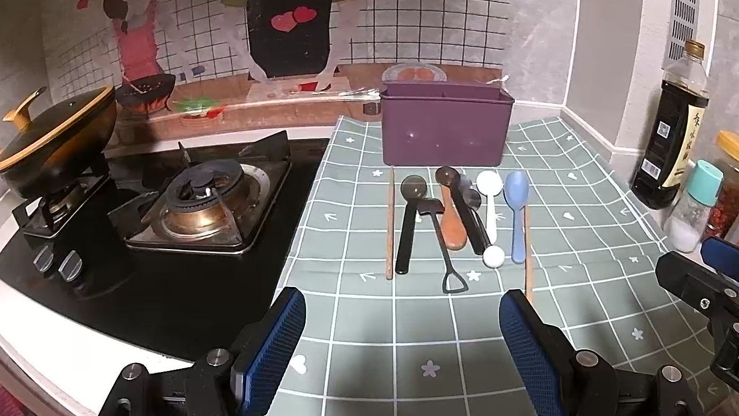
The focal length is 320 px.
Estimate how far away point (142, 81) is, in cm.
51.8
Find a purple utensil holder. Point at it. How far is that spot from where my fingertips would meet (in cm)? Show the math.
Where the fingertips would meet: pixel (400, 289), depth ≈ 13.1 cm
Purple utensil holder: pixel (433, 124), depth ≈ 43.2 cm
Forward = object depth − fingertip depth = 43.2 − 13.1 = 30.1 cm
Right of the fingertips ≈ 4.4 cm
Down from the fingertips ≈ -14.6 cm
Straight-line distance = √(forward² + right² + down²) = √(30.1² + 4.4² + (-14.6)²) = 33.7 cm
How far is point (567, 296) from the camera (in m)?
0.271
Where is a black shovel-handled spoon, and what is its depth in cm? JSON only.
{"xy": [413, 188], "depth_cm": 41.4}
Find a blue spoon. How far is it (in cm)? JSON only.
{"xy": [518, 179], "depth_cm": 40.2}
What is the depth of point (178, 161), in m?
0.492
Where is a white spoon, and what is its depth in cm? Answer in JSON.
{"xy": [488, 181], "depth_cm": 41.7}
